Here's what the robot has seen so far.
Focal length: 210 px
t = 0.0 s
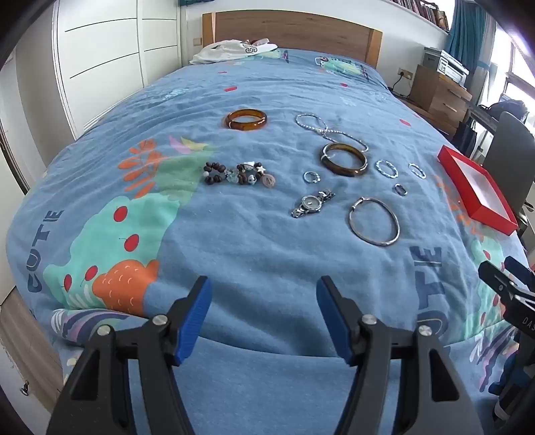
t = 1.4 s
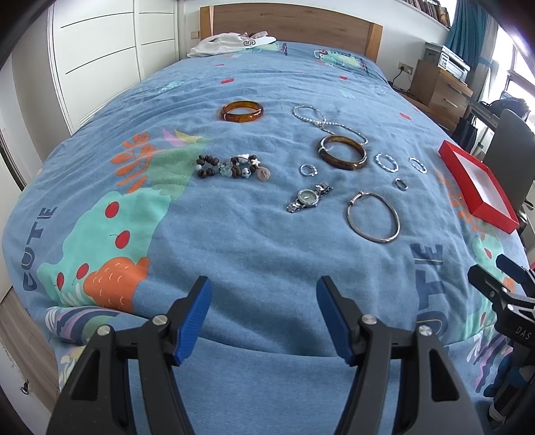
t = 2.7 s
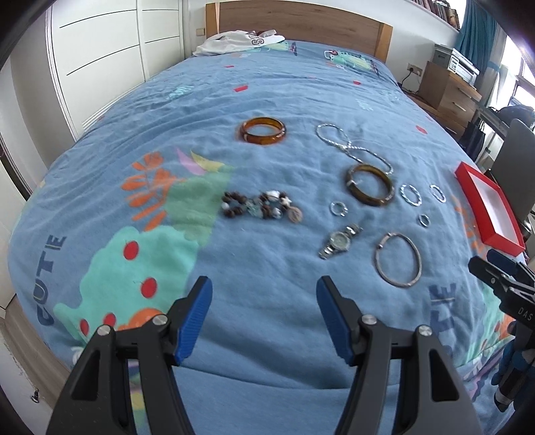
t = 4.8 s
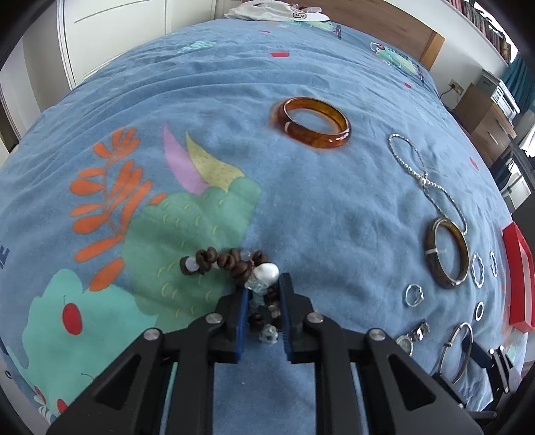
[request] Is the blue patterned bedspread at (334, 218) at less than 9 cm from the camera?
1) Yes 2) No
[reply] 2)
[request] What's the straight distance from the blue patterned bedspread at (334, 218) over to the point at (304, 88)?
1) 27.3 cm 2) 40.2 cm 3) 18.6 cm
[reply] 3)
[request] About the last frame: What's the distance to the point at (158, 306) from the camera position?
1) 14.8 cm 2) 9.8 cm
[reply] 2)
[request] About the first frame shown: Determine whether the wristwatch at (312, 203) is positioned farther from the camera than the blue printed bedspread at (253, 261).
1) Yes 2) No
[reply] 1)
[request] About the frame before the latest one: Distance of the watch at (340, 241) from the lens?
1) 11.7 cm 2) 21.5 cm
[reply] 2)
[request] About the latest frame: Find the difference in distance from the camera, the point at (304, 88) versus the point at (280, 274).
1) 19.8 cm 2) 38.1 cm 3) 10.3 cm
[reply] 3)
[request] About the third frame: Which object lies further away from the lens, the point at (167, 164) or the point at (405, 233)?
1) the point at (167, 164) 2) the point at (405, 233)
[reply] 1)
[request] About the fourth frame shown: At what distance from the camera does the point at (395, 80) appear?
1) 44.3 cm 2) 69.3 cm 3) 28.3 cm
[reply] 1)
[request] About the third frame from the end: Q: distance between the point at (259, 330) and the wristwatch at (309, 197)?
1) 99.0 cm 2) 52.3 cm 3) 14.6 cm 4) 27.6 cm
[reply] 3)
